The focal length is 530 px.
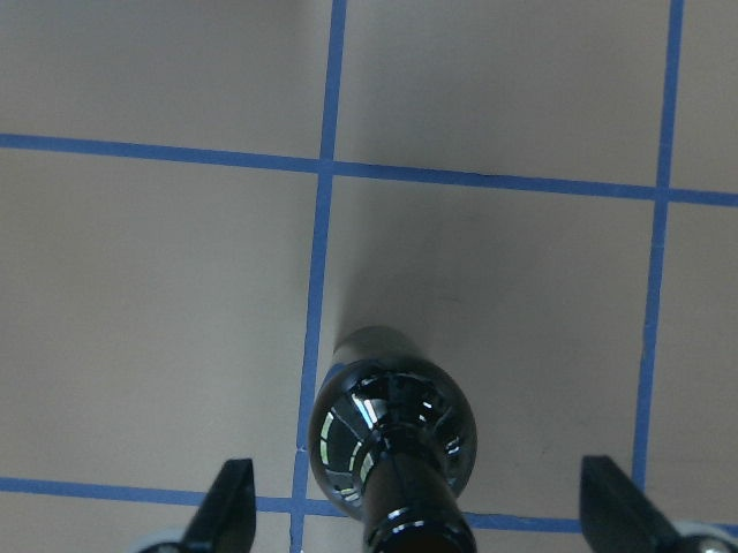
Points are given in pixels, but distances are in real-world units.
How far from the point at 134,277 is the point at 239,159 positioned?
4.31 inches

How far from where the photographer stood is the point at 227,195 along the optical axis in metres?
0.372

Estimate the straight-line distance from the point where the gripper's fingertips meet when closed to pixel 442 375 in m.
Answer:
0.071

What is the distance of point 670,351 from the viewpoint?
38.3cm

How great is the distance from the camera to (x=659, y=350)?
382 mm

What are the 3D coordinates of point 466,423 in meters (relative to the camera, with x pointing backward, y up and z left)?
(-0.223, -0.062, -0.039)

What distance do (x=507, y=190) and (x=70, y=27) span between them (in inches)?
12.79

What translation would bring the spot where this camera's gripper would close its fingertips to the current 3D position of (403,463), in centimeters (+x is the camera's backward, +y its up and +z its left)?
(-1.3, -0.3, 0.2)

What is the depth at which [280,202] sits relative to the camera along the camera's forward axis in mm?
373

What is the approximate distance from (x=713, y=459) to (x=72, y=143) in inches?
19.97

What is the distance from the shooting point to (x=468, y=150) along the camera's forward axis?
377 millimetres

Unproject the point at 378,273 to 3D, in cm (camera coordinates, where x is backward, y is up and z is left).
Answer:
(-37.6, 0.1, -0.3)

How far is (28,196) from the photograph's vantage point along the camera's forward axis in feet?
1.206

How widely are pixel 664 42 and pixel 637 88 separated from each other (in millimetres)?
39

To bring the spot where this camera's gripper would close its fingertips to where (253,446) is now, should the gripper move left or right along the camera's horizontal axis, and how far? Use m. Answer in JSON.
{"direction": "left", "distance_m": 0.097}

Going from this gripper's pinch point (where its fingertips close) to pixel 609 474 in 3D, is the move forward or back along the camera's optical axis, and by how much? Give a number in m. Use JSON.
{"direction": "back", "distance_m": 0.027}

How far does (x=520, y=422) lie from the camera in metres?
0.380

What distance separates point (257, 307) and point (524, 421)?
0.673ft

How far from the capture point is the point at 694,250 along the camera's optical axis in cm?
38.3

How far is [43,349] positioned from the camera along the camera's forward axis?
0.369 metres

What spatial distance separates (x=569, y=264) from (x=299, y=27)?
25.3 centimetres

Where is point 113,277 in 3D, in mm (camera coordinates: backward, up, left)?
(-370, -1, 181)
